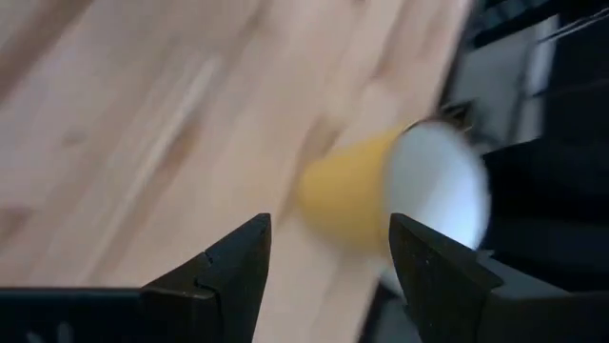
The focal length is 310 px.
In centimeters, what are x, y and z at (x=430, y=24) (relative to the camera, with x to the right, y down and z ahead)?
(14.8, -17.9, 36.6)

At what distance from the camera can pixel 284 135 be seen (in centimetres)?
26.4

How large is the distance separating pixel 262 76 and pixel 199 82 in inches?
2.05

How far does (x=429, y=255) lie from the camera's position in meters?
0.08

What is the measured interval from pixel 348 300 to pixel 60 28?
300 mm

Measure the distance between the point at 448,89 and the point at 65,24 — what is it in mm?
372

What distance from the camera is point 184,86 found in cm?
22.7

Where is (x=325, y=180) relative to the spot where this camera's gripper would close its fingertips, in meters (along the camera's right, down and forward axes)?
(0.005, -0.014, 0.125)

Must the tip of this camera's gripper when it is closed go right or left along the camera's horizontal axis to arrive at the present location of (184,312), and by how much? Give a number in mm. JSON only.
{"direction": "left", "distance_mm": 27}

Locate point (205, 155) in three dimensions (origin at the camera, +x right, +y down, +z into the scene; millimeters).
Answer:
(-76, -14, 231)

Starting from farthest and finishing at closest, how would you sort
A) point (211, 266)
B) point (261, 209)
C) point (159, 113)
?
point (261, 209) → point (159, 113) → point (211, 266)

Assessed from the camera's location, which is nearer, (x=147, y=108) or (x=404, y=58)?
(x=147, y=108)

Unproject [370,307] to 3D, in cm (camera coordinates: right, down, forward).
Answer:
(6.2, 12.8, 29.5)

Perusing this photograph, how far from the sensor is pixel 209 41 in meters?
0.24

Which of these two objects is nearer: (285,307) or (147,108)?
(147,108)

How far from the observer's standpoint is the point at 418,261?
0.279 ft

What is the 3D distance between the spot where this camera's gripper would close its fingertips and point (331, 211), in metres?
0.12

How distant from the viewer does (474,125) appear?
0.31m

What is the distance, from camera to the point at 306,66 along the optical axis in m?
0.28

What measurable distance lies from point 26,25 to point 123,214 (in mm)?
128

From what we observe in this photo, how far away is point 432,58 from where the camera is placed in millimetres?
362

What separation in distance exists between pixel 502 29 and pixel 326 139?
62.2 centimetres

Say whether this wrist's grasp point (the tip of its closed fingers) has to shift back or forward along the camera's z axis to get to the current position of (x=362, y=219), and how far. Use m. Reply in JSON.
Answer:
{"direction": "forward", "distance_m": 0.082}

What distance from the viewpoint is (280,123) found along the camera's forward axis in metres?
0.26

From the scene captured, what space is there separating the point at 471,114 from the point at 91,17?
0.34 metres

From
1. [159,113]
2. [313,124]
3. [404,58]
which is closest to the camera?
[159,113]

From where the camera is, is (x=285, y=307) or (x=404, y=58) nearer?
(x=285, y=307)
